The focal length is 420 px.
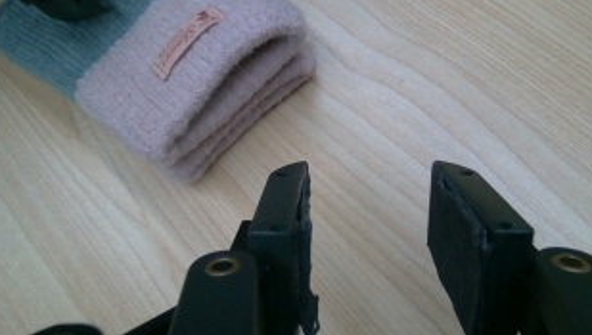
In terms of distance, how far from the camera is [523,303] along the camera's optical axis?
0.232ft

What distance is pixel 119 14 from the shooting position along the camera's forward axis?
0.596 ft

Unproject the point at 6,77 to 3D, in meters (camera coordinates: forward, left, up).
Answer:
(0.202, 0.132, 0.041)

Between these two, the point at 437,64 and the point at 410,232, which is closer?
the point at 410,232

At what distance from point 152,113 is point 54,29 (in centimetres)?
7.5

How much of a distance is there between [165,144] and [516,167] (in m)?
0.13

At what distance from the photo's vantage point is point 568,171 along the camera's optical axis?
0.518ft

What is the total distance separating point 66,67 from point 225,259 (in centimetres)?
14.3

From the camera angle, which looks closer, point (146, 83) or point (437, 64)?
point (146, 83)

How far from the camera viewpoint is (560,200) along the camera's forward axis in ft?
0.51

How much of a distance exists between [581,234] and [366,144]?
90mm

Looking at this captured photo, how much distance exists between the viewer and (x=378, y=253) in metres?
0.16

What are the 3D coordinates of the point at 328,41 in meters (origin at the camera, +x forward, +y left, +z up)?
(0.189, -0.015, 0.058)

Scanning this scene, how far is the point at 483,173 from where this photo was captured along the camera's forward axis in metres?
0.16

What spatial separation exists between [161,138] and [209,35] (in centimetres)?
4.0

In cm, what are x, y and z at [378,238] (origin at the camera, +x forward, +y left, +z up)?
(15.9, -3.2, -2.7)

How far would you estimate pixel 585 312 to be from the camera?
0.180 feet

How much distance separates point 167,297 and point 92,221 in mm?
45

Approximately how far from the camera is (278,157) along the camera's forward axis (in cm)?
17.4

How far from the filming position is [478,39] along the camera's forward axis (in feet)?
0.59
